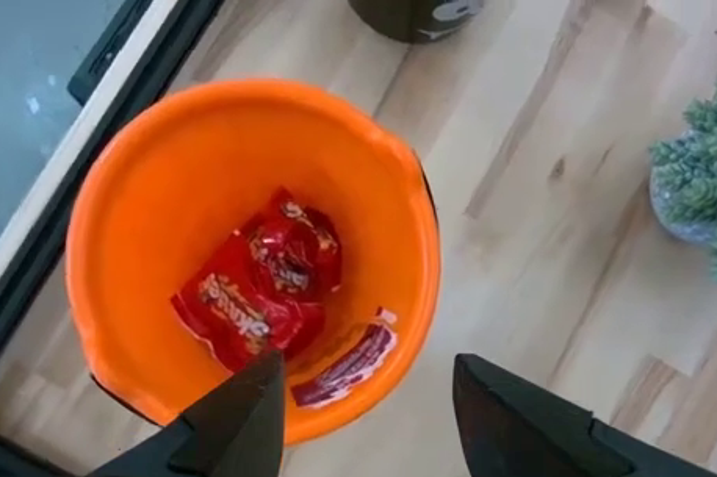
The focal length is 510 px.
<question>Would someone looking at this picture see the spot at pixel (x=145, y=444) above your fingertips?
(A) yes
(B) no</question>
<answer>B</answer>
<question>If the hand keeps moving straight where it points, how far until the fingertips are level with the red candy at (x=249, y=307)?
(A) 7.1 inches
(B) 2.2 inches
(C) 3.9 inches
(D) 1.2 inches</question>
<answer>A</answer>
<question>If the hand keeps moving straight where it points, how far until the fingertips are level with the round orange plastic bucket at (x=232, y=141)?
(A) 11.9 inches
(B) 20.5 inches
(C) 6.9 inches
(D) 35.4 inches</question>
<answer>C</answer>
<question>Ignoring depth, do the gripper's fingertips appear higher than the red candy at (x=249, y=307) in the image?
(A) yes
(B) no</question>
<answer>B</answer>
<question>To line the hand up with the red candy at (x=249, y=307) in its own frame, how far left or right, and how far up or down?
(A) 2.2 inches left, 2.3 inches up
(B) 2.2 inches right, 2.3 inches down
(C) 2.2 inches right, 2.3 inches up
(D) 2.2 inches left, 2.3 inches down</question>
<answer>D</answer>
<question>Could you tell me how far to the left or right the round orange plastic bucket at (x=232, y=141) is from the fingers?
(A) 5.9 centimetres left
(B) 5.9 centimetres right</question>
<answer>A</answer>
